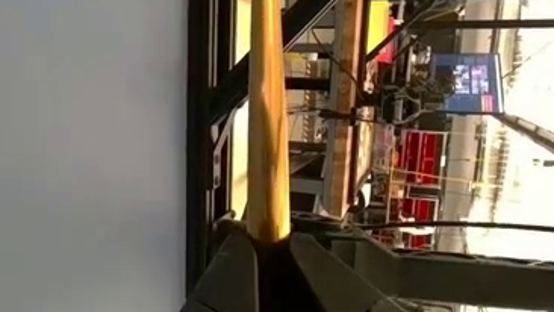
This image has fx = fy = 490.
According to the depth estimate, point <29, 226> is 24.8 cm from the camera.
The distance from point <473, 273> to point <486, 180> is 415.7 cm.
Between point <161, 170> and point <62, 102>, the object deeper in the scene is point <161, 170>.
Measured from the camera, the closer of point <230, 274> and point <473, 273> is point <230, 274>.
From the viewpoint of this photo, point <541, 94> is 418.0 cm away.
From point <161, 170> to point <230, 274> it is 32.8 cm.
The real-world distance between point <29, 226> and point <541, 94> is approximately 453.4 cm.
